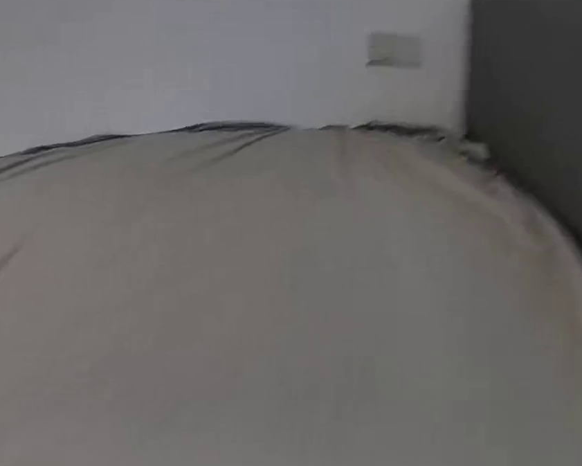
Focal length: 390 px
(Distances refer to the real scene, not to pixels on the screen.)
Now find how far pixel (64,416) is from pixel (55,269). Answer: 12.6 inches
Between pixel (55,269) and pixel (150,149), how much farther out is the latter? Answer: 20.1 inches
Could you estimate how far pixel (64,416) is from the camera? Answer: 13.9 inches
